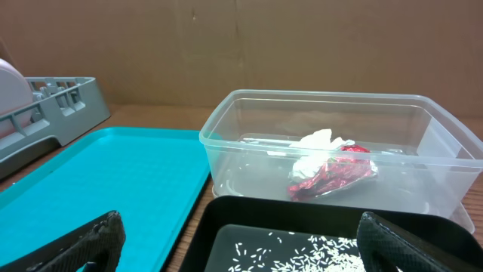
Find the depth of the red wrapper.
(a) 10.6 in
(b) 6.9 in
a
If the gripper were to line up with the red wrapper, would it shift left or right?
(a) right
(b) left
a
